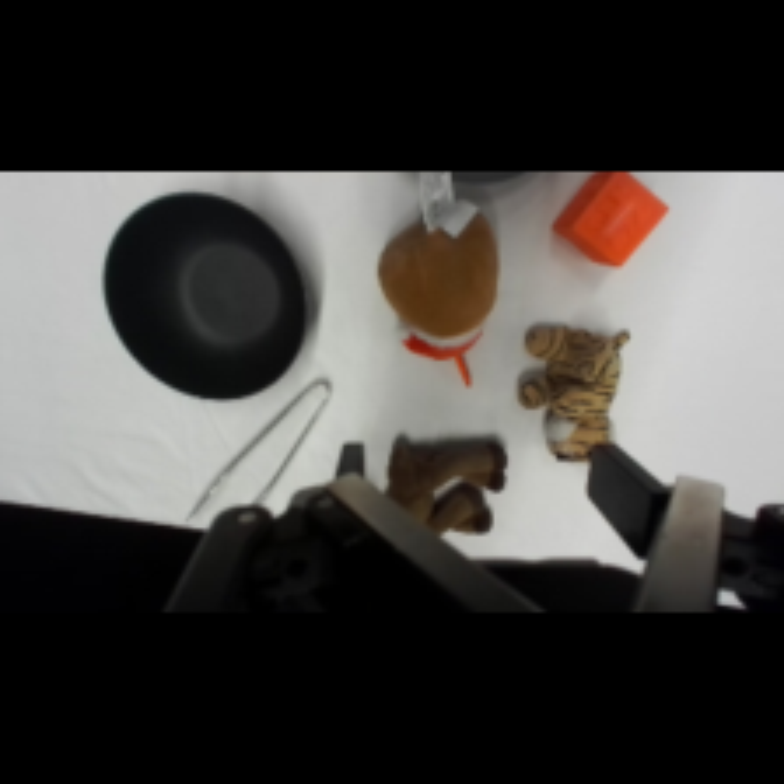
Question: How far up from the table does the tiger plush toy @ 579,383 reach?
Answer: 61 millimetres

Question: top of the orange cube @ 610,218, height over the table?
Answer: 53 millimetres

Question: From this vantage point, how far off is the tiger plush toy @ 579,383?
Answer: 383 millimetres

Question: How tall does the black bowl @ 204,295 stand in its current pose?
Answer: 64 millimetres

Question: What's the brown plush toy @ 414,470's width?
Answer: 121 millimetres

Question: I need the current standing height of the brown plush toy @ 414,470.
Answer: 47 millimetres

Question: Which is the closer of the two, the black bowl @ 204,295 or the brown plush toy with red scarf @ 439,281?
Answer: the brown plush toy with red scarf

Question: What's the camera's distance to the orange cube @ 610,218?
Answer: 334 millimetres

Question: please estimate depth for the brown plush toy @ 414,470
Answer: 434 millimetres

